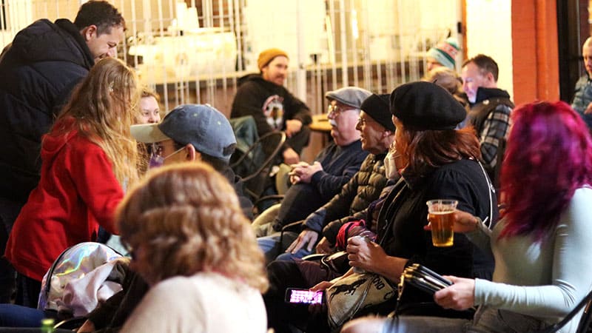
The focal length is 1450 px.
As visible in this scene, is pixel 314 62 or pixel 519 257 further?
pixel 314 62

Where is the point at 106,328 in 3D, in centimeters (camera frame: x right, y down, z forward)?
(-60, 52, 464)

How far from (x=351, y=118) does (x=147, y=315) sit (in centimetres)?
463

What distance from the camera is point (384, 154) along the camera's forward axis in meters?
6.81

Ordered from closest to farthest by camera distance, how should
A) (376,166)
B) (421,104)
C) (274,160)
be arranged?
(421,104) → (376,166) → (274,160)

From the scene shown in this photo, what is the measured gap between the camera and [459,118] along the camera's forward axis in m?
5.22

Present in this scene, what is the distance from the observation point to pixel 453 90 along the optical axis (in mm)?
10561

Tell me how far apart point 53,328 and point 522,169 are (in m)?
1.63

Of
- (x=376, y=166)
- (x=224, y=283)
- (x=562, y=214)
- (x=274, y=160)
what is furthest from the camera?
(x=274, y=160)

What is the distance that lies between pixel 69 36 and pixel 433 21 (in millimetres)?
6085

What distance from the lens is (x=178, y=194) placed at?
3.28 metres

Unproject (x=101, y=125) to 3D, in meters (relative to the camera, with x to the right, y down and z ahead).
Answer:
(-0.80, -0.17, 6.00)

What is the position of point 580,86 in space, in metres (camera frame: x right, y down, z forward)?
(2.12, -0.59, 10.84)

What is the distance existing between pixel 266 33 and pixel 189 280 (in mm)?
9595

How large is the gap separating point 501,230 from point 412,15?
868 cm

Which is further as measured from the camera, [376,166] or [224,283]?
[376,166]

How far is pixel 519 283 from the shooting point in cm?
444

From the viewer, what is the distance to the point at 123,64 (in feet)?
20.4

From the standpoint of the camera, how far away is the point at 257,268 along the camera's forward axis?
3404mm

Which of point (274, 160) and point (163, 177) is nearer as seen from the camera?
point (163, 177)

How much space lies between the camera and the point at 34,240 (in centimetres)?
604

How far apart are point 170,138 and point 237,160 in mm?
5723

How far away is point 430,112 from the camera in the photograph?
5246mm
